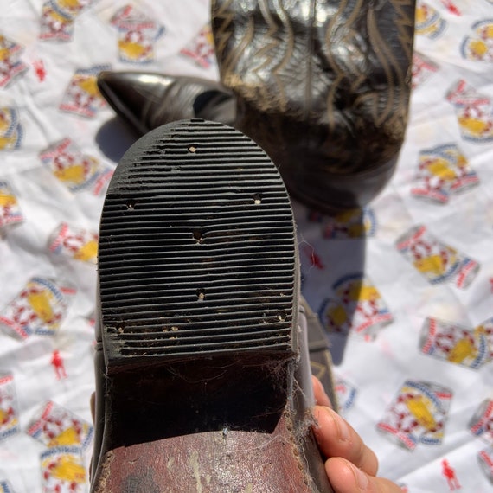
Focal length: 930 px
Q1. I need to know: is the spot at [338, 128] nearer the camera than the ribbed rubber sole at pixel [195, 250] is? (yes/no)
A1. no

Q2. What is the distance between the camera and the spot at [50, 335]? Measure in inches. Roughly is fine.
A2. Along the camera's viewing axis, the spot at [50, 335] is 17 inches out.

Q3. What's the depth of the spot at [418, 423] in this frame? Measure in inches. Roughly is fine.
A3. The z-distance from the camera to the spot at [418, 423] is 17 inches.

Q4. Depth of the spot at [347, 394] from the viewer? Measure in inches. Roughly is fine.
A4. The range from the camera to the spot at [347, 394] is 17 inches.

Q5. Straight-line distance, the ribbed rubber sole at pixel [195, 250] to the spot at [338, 128]? Measure in inches. Roughly is fine.
A5. The distance of the ribbed rubber sole at pixel [195, 250] from the spot at [338, 128] is about 5 inches.

Q6. For the log: distance between the spot at [50, 335] and the spot at [347, 394]? Measure in inches. Roughly is fine.
A6. The spot at [347, 394] lies at a distance from the spot at [50, 335] of about 6 inches.

